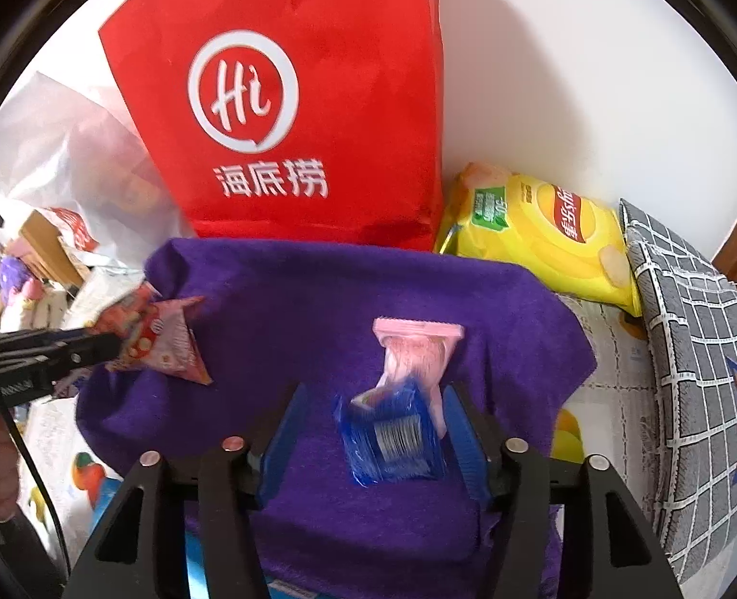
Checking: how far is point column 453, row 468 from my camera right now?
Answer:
Approximately 13.6cm.
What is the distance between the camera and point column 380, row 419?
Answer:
Approximately 13.6cm.
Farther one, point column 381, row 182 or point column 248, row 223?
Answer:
Point column 248, row 223.
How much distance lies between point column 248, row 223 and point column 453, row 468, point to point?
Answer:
Approximately 22.6cm.
